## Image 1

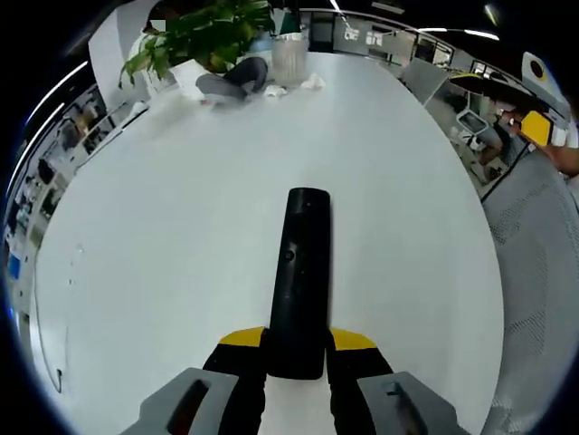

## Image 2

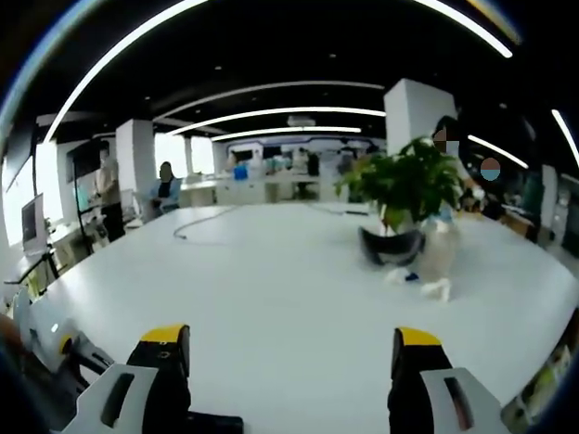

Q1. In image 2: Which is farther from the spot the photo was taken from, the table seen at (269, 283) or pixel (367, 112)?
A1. I think pixel (367, 112).

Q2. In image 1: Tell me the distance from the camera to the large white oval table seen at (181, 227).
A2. 16.9cm.

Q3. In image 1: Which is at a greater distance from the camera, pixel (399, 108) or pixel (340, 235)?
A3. Pixel (399, 108), I'd say.

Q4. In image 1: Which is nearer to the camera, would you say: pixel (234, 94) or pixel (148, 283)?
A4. Closer: pixel (148, 283)

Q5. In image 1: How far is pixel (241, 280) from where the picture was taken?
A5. About 14.4cm.

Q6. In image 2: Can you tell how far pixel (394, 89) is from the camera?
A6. About 229.9cm.

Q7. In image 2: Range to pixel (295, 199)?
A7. The depth is 371.7cm.

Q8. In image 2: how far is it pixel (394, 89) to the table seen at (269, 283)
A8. Just about 337.0cm.

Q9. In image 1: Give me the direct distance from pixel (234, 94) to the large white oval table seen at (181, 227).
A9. It comes to 28.0cm.

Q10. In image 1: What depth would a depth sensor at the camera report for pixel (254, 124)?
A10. The depth is 25.9cm.

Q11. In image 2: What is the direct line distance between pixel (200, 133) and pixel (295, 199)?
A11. They're about 358.0cm apart.

